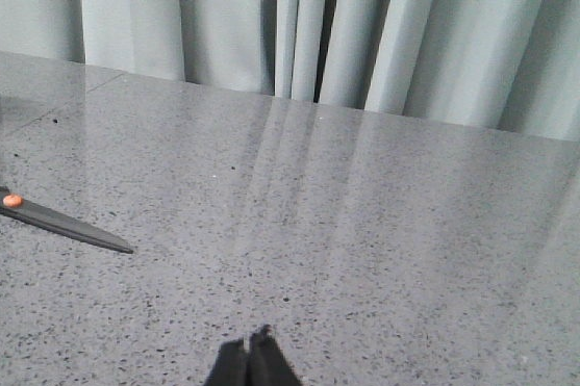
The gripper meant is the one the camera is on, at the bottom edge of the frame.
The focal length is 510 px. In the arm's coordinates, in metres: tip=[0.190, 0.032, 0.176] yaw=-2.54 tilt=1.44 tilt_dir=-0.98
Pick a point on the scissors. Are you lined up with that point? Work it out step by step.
Scissors: at (2, 194)
Going straight down, the gripper lands: below the image
Gap right in the image ≈ -0.143 m
Gap up in the image ≈ 0.199 m
Image right, in the arm's axes = (cos(yaw), sin(yaw)) = (cos(-2.54), sin(-2.54)) = (-0.824, -0.566)
Image up, in the arm's axes = (-sin(yaw), cos(yaw)) = (0.566, -0.824)
Move = gap right · image right + gap up · image up = -0.143 · (-0.824, -0.566) + 0.199 · (0.566, -0.824) = (0.230, -0.083) m
New position = tip + move = (0.190, 0.032) + (0.230, -0.083) = (0.420, -0.051) m
Length of the move = √(0.230² + (-0.083)²) = 0.245 m
Lined up (within 0.02 m)? 0.245 ≥ 0.02, so no
